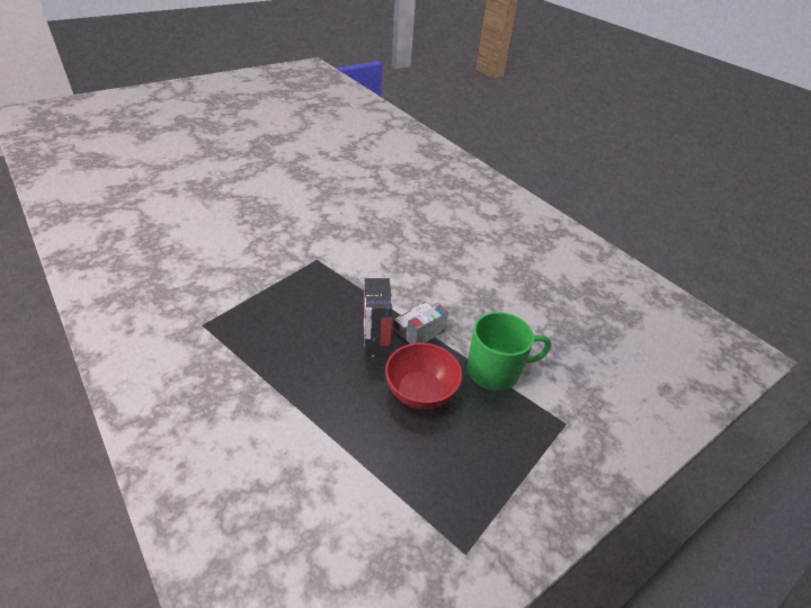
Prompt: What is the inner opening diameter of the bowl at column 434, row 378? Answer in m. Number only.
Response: 0.11

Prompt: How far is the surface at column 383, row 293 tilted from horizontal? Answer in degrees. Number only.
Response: 0

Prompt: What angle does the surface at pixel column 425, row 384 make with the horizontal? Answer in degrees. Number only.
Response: 0

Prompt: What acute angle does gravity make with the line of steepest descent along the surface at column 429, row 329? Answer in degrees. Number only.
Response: 1

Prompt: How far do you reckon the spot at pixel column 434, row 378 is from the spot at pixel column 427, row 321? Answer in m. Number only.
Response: 0.10

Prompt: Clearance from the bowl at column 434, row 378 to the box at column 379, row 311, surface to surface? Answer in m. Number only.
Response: 0.03

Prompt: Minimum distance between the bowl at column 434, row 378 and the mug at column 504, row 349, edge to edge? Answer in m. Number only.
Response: 0.03

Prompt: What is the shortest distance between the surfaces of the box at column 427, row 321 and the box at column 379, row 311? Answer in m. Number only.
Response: 0.03

